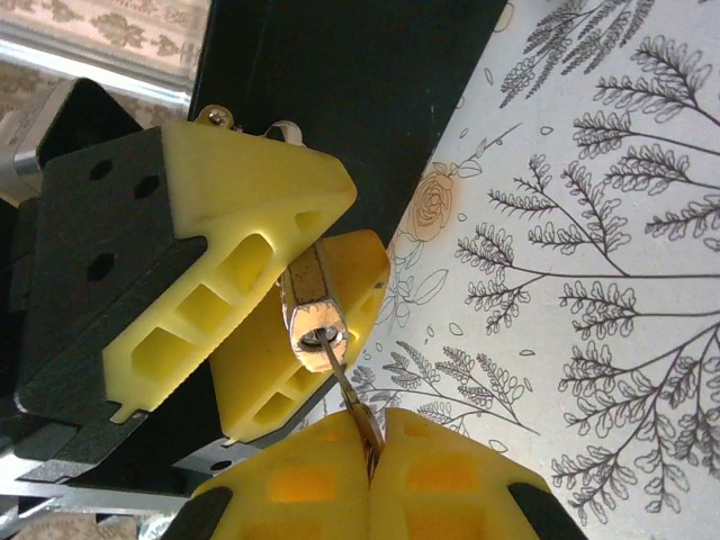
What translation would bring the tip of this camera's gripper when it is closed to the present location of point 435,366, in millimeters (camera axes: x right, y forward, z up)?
(23, 54, 3)

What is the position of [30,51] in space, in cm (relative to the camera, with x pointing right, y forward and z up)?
(-48.6, 63.6, 32.0)

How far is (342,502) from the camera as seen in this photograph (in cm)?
6.0

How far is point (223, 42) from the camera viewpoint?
0.382 feet

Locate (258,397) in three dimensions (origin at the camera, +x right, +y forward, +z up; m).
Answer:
(-0.026, 0.109, -0.032)

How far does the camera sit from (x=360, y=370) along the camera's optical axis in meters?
0.193

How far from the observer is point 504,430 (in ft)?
0.387

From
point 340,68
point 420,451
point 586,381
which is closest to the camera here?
point 420,451

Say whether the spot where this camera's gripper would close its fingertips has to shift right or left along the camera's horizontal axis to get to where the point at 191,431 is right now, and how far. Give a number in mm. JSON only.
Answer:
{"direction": "left", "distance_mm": 45}

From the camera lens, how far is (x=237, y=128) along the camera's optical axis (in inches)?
5.14

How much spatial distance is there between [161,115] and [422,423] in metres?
0.797

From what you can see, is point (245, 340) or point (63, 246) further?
point (245, 340)

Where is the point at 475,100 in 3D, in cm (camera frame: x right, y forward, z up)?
(3.8, 14.8, 5.7)

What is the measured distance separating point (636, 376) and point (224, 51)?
12.7cm

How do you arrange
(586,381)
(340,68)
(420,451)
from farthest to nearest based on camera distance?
1. (340,68)
2. (586,381)
3. (420,451)

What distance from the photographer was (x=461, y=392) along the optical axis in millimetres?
135

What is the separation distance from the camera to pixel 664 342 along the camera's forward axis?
8.6cm

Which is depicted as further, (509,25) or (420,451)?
(509,25)

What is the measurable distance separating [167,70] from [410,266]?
723 mm

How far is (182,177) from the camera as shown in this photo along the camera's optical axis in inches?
3.14

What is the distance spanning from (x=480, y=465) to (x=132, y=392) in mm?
63

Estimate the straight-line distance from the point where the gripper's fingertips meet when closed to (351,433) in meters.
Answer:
0.014

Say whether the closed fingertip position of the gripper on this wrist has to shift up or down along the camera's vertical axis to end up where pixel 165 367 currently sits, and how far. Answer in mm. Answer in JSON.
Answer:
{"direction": "up", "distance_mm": 17}

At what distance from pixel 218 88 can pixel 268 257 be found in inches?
2.53

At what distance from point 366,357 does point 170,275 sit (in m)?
0.126

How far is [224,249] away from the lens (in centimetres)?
7.8
